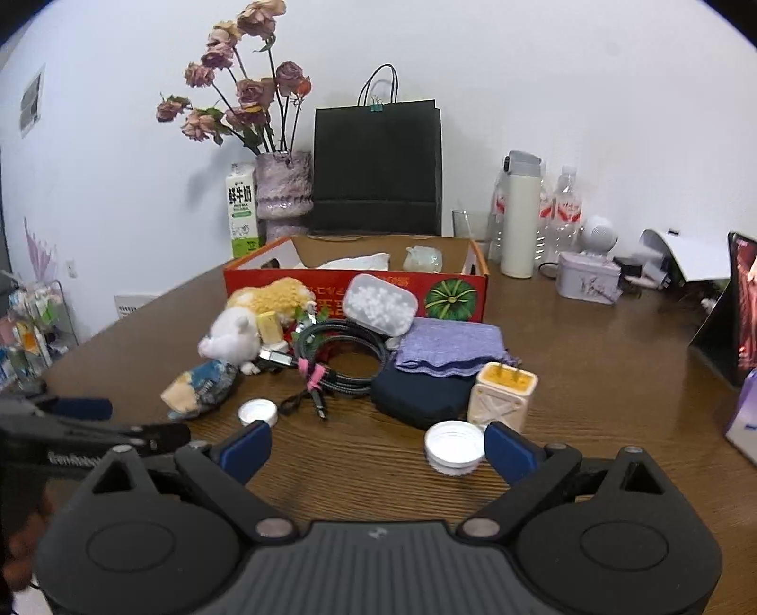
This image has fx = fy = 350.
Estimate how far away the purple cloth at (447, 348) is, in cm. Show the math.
True span ≈ 9.6 cm
Opposite edges: (396, 344), (510, 355)
Span in pixels = sqrt((510 - 396)^2 + (355 - 344)^2) = 115 px
Depth = focal length * true span / span in pixels = 350 * 9.6 / 115 = 29.2 cm
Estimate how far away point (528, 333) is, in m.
0.393
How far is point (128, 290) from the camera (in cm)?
106.0
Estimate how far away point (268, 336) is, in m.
0.344
